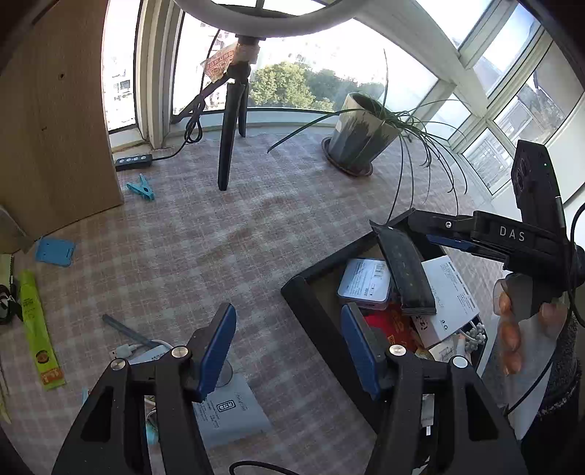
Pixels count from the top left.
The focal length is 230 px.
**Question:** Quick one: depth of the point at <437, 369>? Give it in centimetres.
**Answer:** 6.1 centimetres.

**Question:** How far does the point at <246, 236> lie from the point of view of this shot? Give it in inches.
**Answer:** 11.8 inches.

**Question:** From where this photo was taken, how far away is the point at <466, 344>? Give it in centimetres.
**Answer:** 27.7 centimetres.

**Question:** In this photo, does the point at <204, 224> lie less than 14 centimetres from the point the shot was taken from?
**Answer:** No.

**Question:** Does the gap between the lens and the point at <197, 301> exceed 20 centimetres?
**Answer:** Yes.

